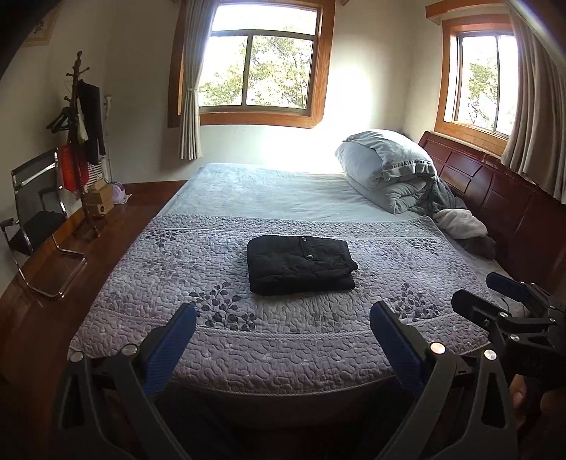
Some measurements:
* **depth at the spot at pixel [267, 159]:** 221 centimeters
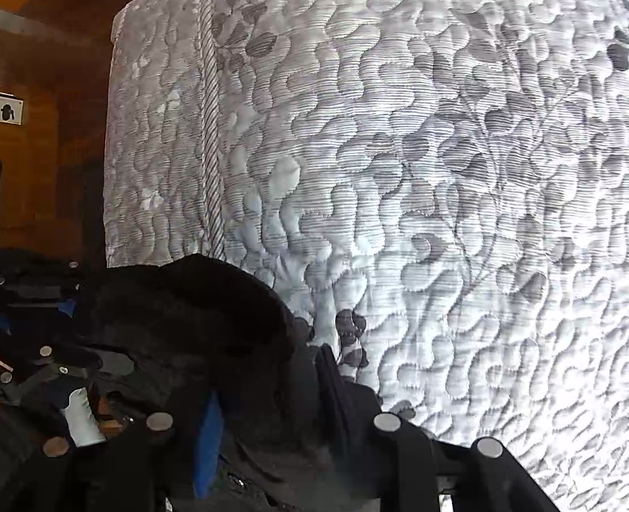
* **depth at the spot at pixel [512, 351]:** 20 centimeters
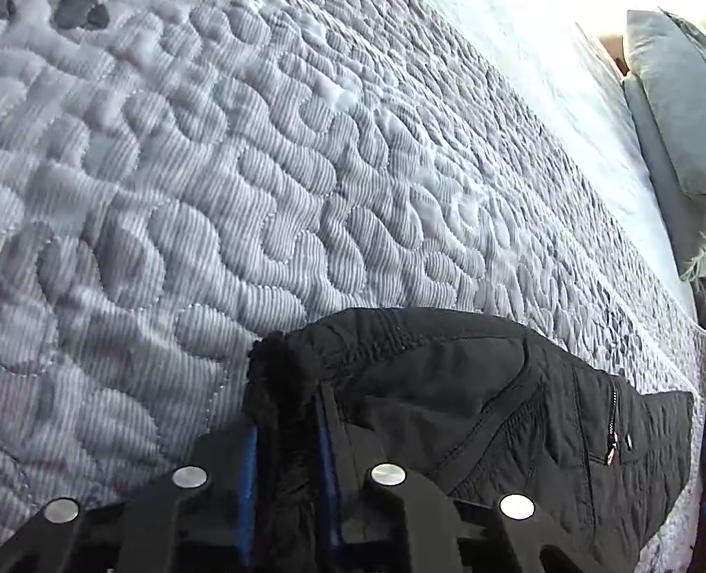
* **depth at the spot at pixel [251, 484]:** 8 centimeters
